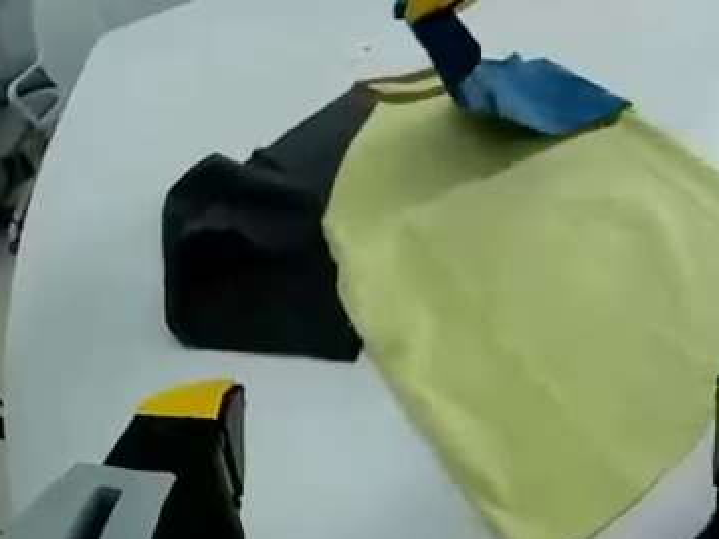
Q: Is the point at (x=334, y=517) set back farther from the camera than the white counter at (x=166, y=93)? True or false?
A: False
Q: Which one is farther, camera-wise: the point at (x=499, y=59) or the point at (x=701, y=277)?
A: The point at (x=499, y=59)
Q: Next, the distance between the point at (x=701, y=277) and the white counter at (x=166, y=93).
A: 63.0 cm
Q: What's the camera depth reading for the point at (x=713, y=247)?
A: 24.8 cm
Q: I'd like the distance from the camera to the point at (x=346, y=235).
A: 30.2 cm
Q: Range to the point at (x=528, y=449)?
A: 20.0 cm
